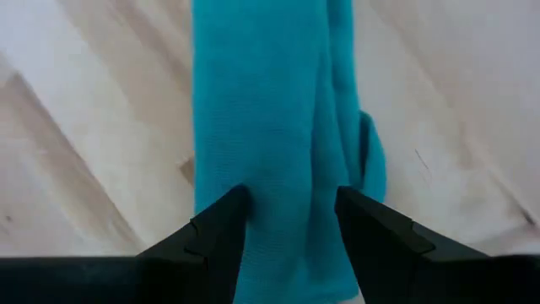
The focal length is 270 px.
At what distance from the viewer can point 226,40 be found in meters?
0.118

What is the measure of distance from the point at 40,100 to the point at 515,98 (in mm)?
260

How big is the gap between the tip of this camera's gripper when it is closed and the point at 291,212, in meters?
0.009

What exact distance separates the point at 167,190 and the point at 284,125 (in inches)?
3.28

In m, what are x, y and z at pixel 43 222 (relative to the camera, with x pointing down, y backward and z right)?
(0.043, -0.169, -0.142)

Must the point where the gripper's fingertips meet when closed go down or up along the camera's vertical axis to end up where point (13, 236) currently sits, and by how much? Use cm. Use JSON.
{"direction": "down", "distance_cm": 3.4}

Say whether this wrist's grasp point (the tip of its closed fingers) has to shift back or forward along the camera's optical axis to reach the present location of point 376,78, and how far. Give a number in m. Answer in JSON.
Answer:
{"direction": "forward", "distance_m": 0.030}

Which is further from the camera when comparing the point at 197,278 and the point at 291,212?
the point at 291,212

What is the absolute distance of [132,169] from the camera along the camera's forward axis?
159 millimetres

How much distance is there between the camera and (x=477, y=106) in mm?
132

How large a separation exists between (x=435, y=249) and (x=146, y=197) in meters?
0.147

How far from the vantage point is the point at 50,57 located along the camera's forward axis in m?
0.162

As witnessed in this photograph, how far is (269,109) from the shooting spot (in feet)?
0.383

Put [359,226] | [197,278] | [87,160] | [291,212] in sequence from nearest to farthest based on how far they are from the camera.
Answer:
[197,278] < [359,226] < [291,212] < [87,160]

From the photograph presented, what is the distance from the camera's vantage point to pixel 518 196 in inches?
5.38

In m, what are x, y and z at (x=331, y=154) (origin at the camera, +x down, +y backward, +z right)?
(0.000, -0.126, 0.028)

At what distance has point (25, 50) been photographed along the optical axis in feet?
0.538

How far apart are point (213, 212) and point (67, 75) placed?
0.484ft

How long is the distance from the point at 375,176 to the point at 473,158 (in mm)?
51

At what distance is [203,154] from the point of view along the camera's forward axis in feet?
0.393

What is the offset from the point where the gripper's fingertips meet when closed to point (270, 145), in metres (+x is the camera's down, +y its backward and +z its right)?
(-0.022, -0.007, -0.010)

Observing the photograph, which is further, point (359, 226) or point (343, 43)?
point (343, 43)

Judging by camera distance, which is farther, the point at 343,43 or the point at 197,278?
the point at 343,43

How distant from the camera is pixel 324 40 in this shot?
0.416 feet

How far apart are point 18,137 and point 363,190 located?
8.17 inches

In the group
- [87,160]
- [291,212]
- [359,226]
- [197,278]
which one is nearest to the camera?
[197,278]

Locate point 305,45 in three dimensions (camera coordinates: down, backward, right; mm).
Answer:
(-48, -121, 16)
